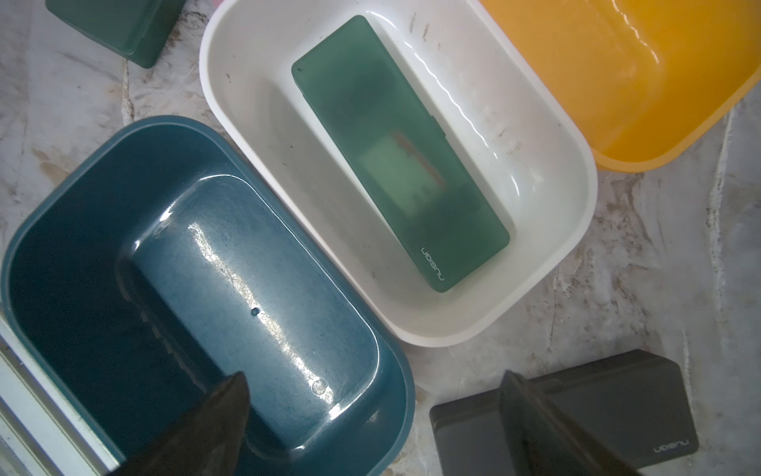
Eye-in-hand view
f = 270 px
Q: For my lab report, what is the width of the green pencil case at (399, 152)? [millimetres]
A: 72 mm
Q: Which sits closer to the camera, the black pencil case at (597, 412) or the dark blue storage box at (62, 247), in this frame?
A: The dark blue storage box
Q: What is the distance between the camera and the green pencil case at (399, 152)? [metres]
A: 0.204 m
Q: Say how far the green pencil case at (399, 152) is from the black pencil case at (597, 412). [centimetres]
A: 23.9 cm
